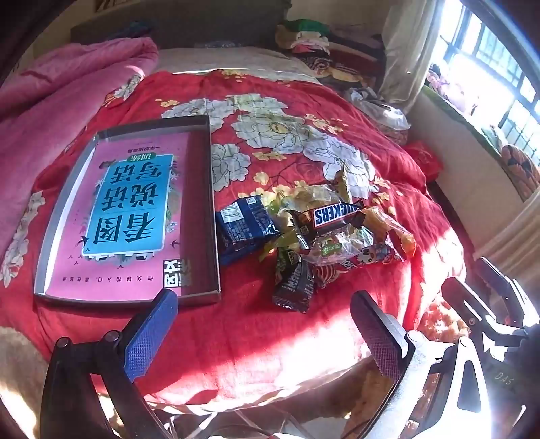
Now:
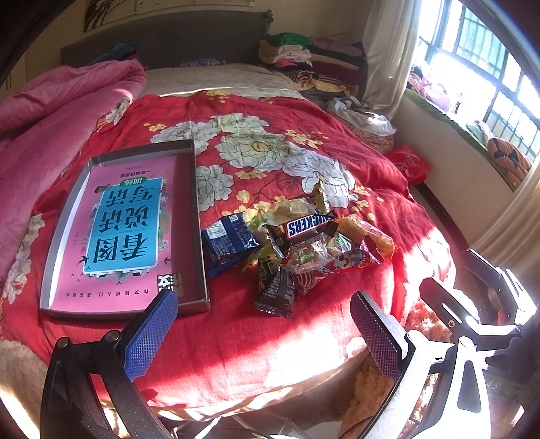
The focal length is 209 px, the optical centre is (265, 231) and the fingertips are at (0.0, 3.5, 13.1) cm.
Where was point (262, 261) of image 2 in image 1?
[281, 250]
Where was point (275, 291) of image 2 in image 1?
[295, 284]
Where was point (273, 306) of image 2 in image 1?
[290, 300]
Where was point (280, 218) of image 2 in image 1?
[301, 205]
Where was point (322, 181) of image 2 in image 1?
[345, 168]
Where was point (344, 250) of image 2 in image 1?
[366, 243]
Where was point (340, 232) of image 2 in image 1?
[363, 224]
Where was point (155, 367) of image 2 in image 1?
[158, 364]
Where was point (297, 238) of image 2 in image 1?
[324, 227]
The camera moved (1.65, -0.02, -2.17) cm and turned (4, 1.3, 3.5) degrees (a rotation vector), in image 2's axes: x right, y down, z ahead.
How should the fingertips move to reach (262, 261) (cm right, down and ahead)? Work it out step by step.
Same point in image 1: (281, 250)
Lens distortion: small
Corrected for the turn = (281, 250) rotated by (-4, -1.3, -3.5) degrees = (278, 264)
Shift in x = 278 − 262 = 16 px
Pixels from centre = 278 − 265 = 13 px
Depth = (focal length × move right − pixels from centre × move ahead) / shift = (209 × 1.65 − 13 × (-2.17)) / 16 = (344.85 − (-28.21)) / 16 = 373.06 / 16 = 23.3 cm
Right of the camera = (x − centre x) × depth / focal length = (262 − 265) × 23.3 / 209 = -0.3 cm
Down from the camera = (y − centre y) × depth / focal length = (261 − 231) × 23.3 / 209 = 3.3 cm
Offset = (right, down, depth) − fingertips = (-0.3, 3.3, 23.3) − (0.0, 3.5, 13.1) = (-0.3, -0.2, 10.2) cm
Between the fingers? no
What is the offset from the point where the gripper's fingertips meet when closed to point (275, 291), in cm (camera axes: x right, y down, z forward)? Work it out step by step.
Same point in image 1: (295, 284)
Lens distortion: small
Corrected for the turn = (295, 284) rotated by (-4, -1.3, -3.5) degrees = (294, 298)
Shift in x = 294 − 275 = 19 px
Pixels from centre = 294 − 265 = 29 px
Depth = (focal length × move right − pixels from centre × move ahead) / shift = (209 × 1.65 − 29 × (-2.17)) / 19 = (344.85 − (-62.93)) / 19 = 407.78 / 19 = 21.5 cm
Right of the camera = (x − centre x) × depth / focal length = (275 − 265) × 21.5 / 209 = 1.0 cm
Down from the camera = (y − centre y) × depth / focal length = (291 − 231) × 21.5 / 209 = 6.2 cm
Offset = (right, down, depth) − fingertips = (1.0, 6.2, 21.5) − (0.0, 3.5, 13.1) = (1.0, 2.7, 8.4) cm
Between the fingers? no
